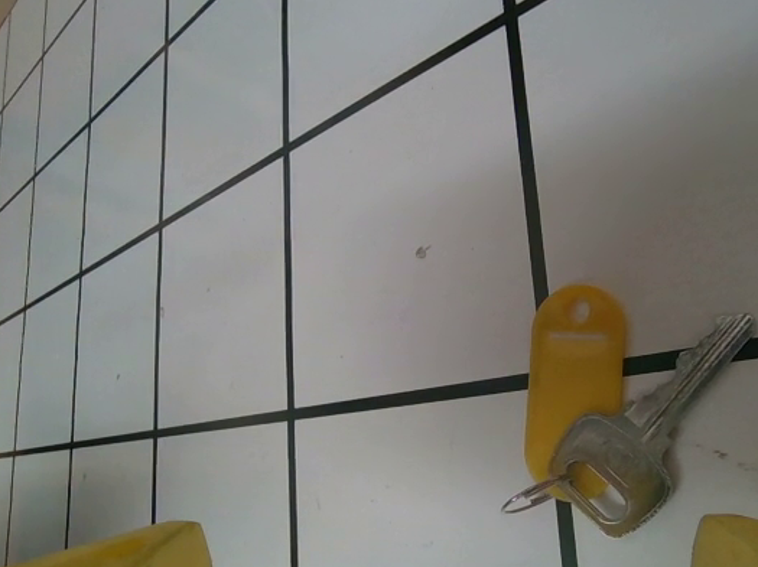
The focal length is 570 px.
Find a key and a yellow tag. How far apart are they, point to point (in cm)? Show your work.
Key: at (621, 447), depth ≈ 12.1 cm
Yellow tag: at (579, 325), depth ≈ 13.0 cm
Difference in the image plane ≈ 2.7 cm
Depth difference = 13.0 - 12.1 = 0.9 cm
Distance = √(difference in the image plane² + depth difference²) = √(2.7² + 0.9²) = 2.8 cm
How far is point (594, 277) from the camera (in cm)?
13.1
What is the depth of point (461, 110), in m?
0.16
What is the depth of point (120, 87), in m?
0.33
